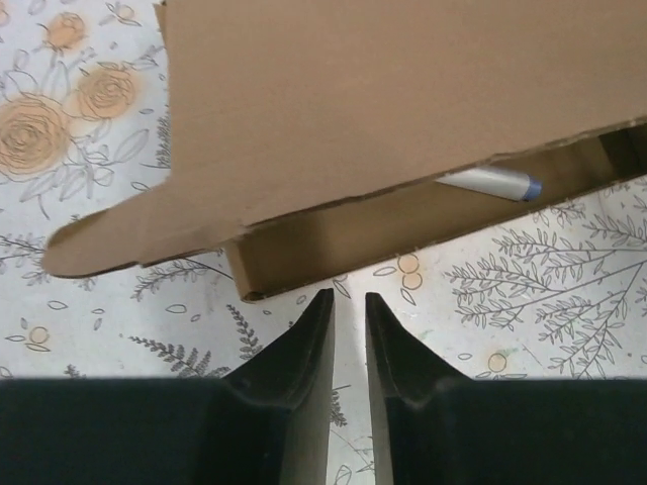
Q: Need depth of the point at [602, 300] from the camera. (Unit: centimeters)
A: 18.8 cm from the camera.
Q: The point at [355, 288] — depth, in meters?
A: Roughly 0.194 m from the viewpoint.
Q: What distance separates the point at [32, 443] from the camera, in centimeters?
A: It's about 3.2 cm away.
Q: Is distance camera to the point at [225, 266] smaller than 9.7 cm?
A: No
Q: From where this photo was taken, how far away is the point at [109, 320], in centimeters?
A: Roughly 19.5 cm.
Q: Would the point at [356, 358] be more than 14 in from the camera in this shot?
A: No
